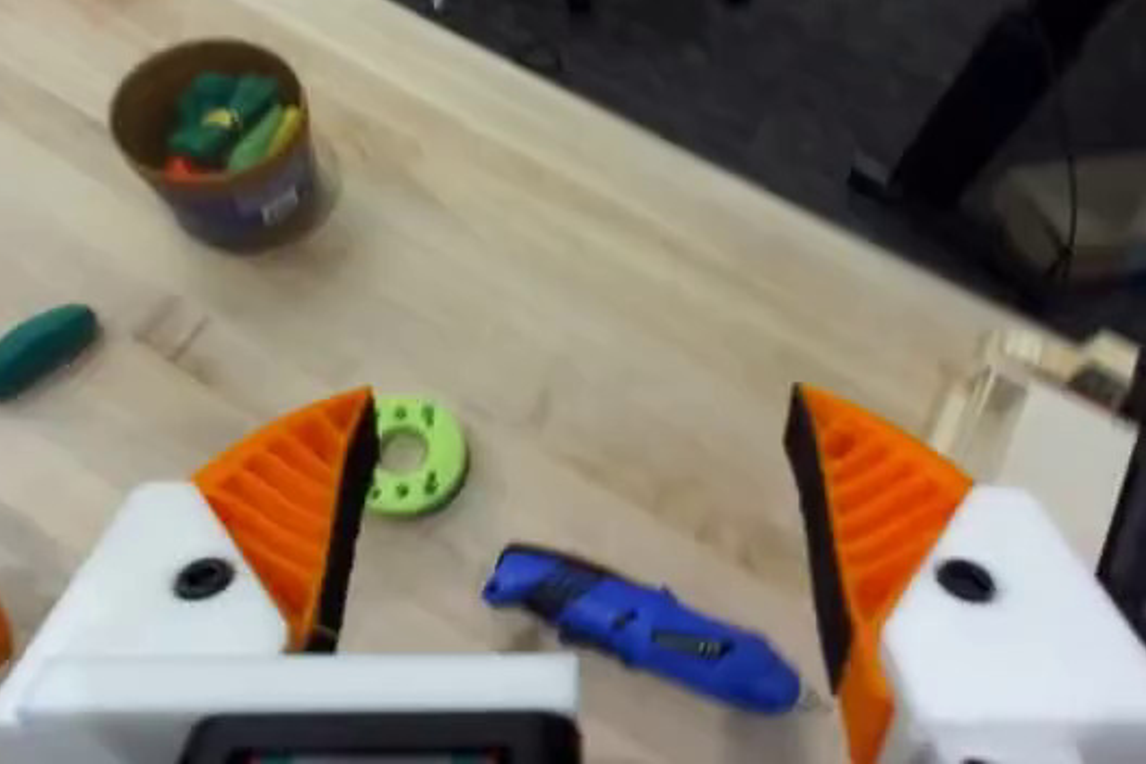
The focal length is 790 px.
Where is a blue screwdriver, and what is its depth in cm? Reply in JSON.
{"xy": [645, 619], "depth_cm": 48.8}
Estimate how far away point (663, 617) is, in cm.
48.9
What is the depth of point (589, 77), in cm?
200.4
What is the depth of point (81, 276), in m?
0.61
